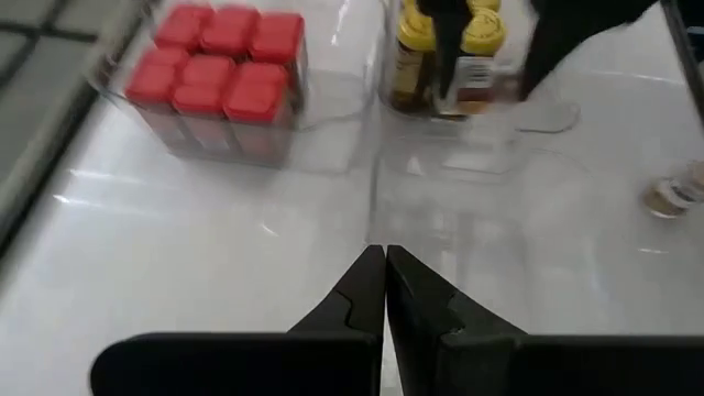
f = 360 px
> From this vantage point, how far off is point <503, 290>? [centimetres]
It's roughly 33.3 cm from the lens.
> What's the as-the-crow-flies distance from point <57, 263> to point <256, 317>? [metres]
The distance is about 0.204 m.
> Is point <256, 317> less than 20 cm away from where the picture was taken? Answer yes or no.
No
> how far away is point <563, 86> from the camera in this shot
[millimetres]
That's 444 mm.
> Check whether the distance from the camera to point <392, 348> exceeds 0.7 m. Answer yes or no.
No
